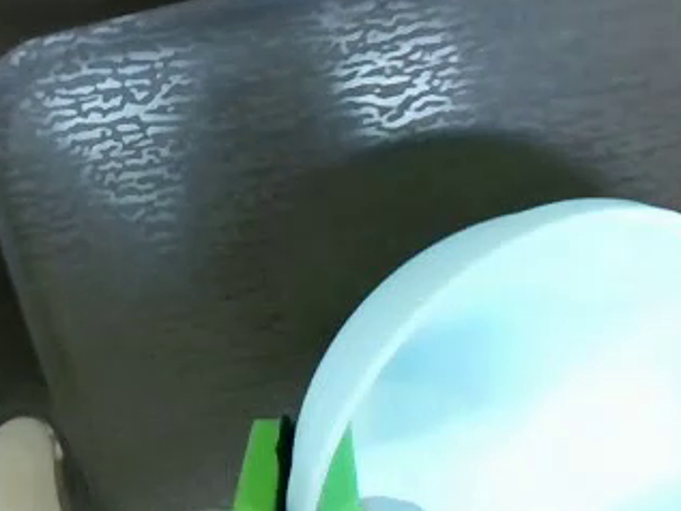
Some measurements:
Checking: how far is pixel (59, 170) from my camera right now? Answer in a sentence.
The depth of pixel (59, 170) is 15.4 cm.
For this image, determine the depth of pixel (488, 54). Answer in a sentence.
The camera is separated from pixel (488, 54) by 16.6 cm.
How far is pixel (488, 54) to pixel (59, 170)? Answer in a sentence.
The distance from pixel (488, 54) to pixel (59, 170) is 9.6 cm.
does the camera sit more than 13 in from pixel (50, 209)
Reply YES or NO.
NO
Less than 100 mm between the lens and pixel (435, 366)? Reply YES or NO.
NO
